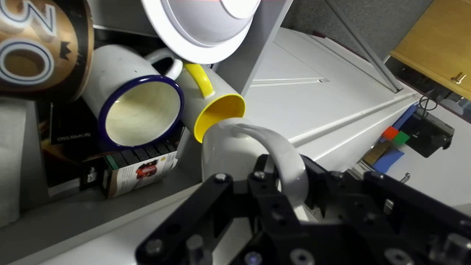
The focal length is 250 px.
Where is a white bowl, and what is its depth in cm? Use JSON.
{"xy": [201, 27], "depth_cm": 24.5}
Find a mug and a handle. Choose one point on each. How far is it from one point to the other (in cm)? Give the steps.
Mug: at (133, 98), depth: about 30.6 cm
Handle: at (198, 74), depth: about 28.4 cm
Offset in the image plane: about 8.5 cm
Depth offset = 30.6 - 28.4 = 2.2 cm
Total distance = sqrt(offset in the image plane^2 + depth offset^2) = sqrt(8.5^2 + 2.2^2) = 8.8 cm
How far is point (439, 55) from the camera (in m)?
3.542
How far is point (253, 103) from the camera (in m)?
0.518
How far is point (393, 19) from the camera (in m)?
3.049
